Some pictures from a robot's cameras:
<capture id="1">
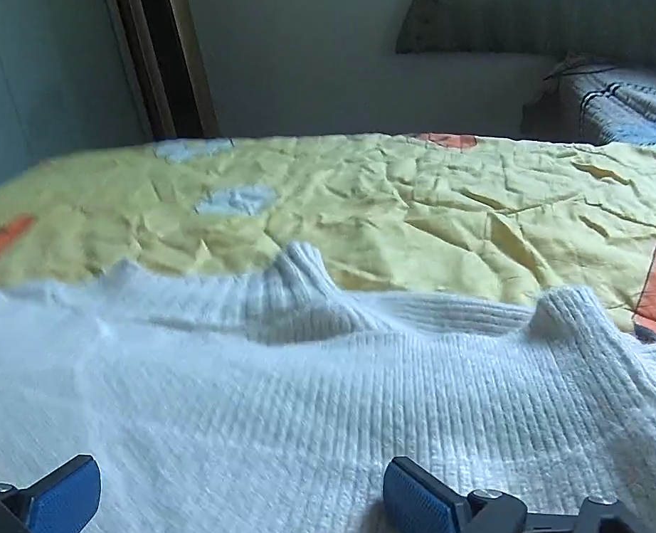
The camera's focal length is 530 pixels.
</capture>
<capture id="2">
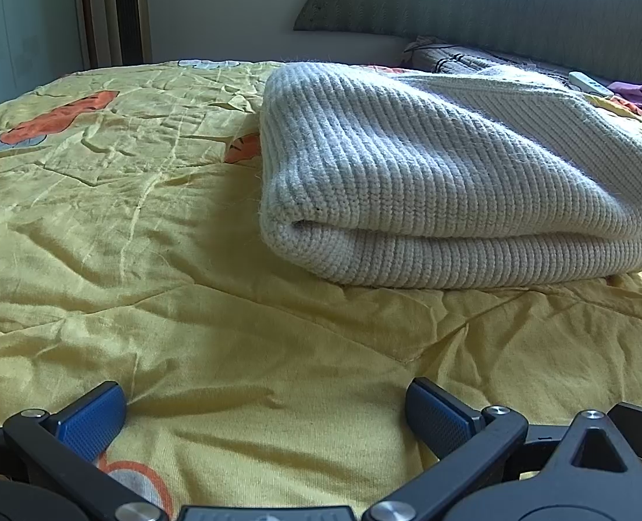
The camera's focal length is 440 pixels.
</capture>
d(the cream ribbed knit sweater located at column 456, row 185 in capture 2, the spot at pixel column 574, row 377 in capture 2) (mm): 97
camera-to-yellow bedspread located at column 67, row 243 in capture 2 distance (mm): 208
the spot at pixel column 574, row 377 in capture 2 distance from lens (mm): 158
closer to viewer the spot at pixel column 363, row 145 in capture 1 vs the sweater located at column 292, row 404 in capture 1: sweater located at column 292, row 404 in capture 1
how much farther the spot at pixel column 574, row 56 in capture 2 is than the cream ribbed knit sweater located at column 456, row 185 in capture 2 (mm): 1178
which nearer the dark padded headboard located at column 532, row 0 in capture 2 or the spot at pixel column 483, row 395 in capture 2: spot at pixel column 483, row 395 in capture 2
